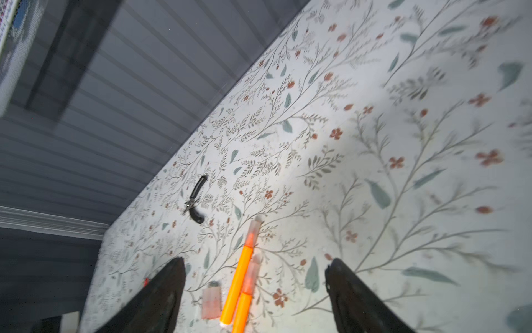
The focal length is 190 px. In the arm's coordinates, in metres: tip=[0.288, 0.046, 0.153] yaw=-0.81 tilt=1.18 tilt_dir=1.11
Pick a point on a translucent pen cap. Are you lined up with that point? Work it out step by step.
Translucent pen cap: pixel (252, 273)
Where the gripper would land, going straight down: (346, 280)
Offset right in the image ≈ -0.121 m
Offset up in the image ≈ 0.013 m
Image right, in the arm's axes = (cos(yaw), sin(yaw)) = (cos(-0.81), sin(-0.81)) = (0.689, -0.724)
Image up, in the arm's axes = (-sin(yaw), cos(yaw)) = (0.724, 0.689)
Move = offset right × image right + offset up × image up = -0.121 × (0.689, -0.724) + 0.013 × (0.724, 0.689) = (-0.074, 0.097) m
Target = tip + move = (0.288, 0.046) + (-0.074, 0.097) = (0.214, 0.143) m
Length of the move = √((-0.074)² + 0.097²) = 0.122 m
Lined up (within 0.02 m)? 0.122 ≥ 0.02, so no
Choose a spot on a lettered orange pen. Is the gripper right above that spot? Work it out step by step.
Lettered orange pen: pixel (226, 317)
Where the gripper would land, going straight down: (346, 280)
Offset right in the image ≈ -0.160 m
Offset up in the image ≈ -0.034 m
Image right, in the arm's axes = (cos(yaw), sin(yaw)) = (cos(-0.81), sin(-0.81)) = (0.689, -0.724)
Image up, in the arm's axes = (-sin(yaw), cos(yaw)) = (0.724, 0.689)
Move = offset right × image right + offset up × image up = -0.160 × (0.689, -0.724) + (-0.034) × (0.724, 0.689) = (-0.135, 0.092) m
Target = tip + move = (0.288, 0.046) + (-0.135, 0.092) = (0.153, 0.138) m
Length of the move = √((-0.135)² + 0.092²) = 0.163 m
Lined up (within 0.02 m)? 0.163 ≥ 0.02, so no
